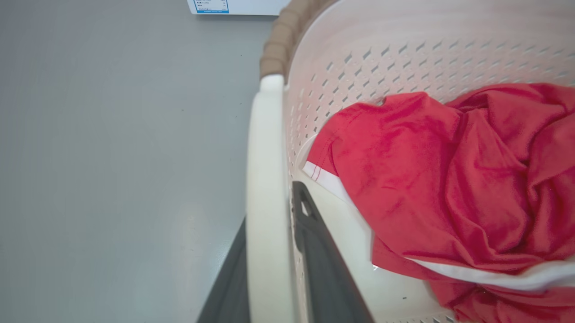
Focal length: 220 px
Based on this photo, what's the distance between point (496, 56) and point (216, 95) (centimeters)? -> Roughly 42.0 cm
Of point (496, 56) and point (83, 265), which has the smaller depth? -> Point (496, 56)
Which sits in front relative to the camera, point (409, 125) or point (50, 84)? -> Point (409, 125)
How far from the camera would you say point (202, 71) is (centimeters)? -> Roughly 45.7 cm
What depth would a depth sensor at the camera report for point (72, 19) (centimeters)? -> Roughly 46.1 cm
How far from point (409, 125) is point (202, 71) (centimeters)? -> Roughly 42.0 cm
